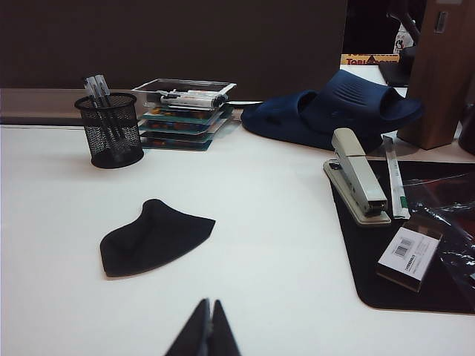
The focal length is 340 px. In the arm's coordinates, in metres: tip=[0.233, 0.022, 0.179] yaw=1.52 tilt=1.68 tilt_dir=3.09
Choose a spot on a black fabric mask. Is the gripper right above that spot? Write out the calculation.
Black fabric mask: pixel (164, 233)
Going straight down, the gripper lands: below the image
Offset right in the image ≈ -0.088 m
Offset up in the image ≈ 0.244 m
Image right, in the arm's axes = (cos(yaw), sin(yaw)) = (cos(1.52), sin(1.52)) = (0.051, 0.999)
Image up, in the arm's axes = (-sin(yaw), cos(yaw)) = (-0.999, 0.051)
Move = offset right * image right + offset up * image up = -0.088 * (0.051, 0.999) + 0.244 * (-0.999, 0.051) = (-0.248, -0.075) m
Goal = tip + move = (0.233, 0.022) + (-0.248, -0.075) = (-0.015, -0.053) m
Length of the move = sqrt((-0.248)^2 + (-0.075)^2) = 0.259 m
Lined up (within 0.02 m)? 0.259 >= 0.02, so no
